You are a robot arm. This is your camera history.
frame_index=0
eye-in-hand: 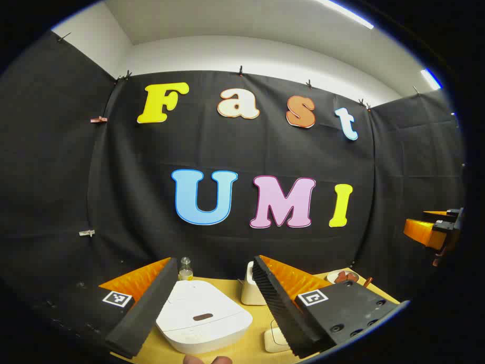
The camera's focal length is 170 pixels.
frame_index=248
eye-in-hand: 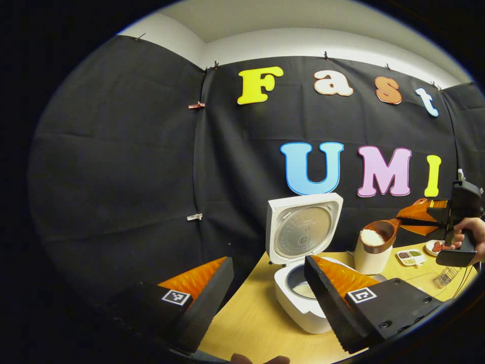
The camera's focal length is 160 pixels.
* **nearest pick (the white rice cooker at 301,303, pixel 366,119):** white rice cooker at 301,303
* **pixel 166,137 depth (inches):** 29.2
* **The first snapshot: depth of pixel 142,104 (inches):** 30.3
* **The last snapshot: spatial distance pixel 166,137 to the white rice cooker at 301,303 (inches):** 36.3
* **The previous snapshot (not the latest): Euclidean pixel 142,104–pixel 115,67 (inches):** 22.4
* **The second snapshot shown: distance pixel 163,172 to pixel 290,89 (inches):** 33.5
